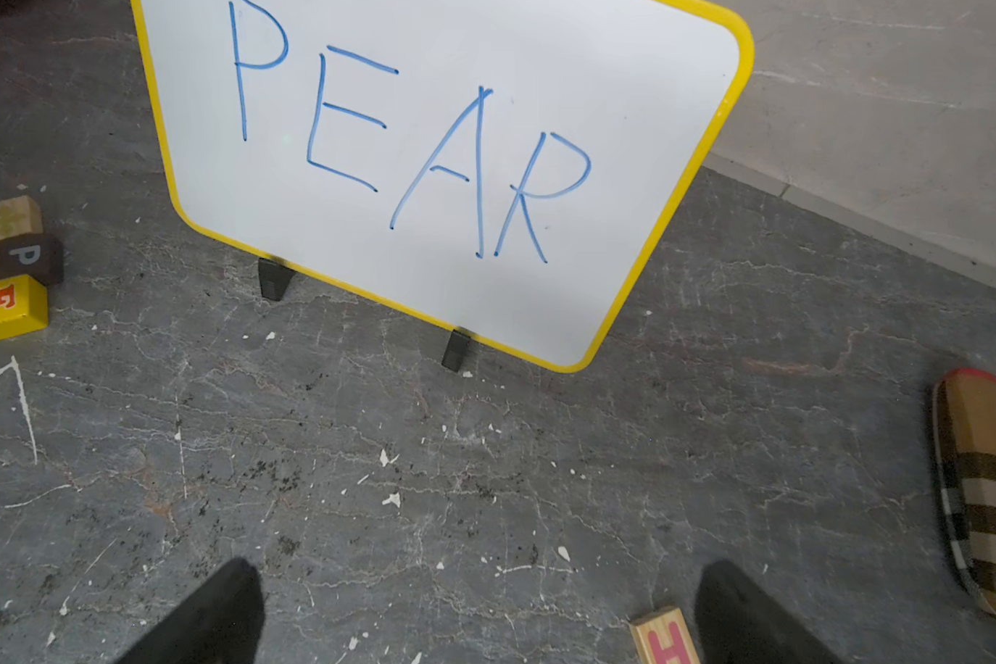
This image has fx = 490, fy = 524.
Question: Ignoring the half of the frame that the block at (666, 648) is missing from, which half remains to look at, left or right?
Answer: right

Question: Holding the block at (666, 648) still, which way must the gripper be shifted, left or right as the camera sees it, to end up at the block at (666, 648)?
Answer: right

